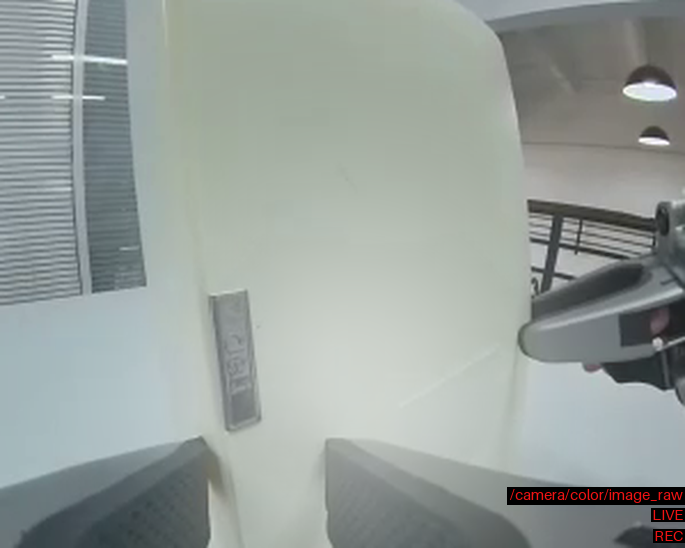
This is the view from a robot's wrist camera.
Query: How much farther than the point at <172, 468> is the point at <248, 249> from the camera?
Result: 21 millimeters
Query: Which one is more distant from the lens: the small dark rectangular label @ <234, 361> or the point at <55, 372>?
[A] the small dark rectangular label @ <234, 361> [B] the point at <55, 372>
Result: [B]
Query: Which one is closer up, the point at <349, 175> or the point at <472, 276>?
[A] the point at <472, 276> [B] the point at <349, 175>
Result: [B]
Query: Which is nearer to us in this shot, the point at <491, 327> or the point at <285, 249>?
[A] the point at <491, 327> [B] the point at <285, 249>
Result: [B]
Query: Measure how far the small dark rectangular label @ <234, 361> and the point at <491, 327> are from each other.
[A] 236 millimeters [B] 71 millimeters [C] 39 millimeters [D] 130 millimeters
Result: [D]
